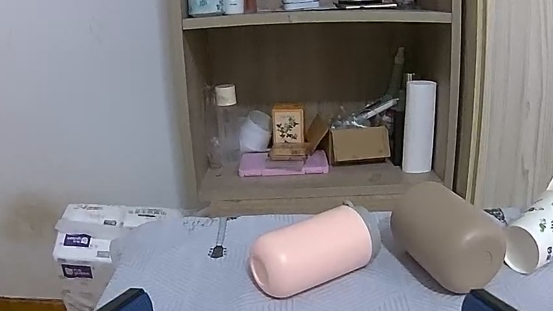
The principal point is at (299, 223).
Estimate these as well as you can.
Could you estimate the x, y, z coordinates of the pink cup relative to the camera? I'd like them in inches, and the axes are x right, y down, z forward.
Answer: 0.6, 2.4, 16.6
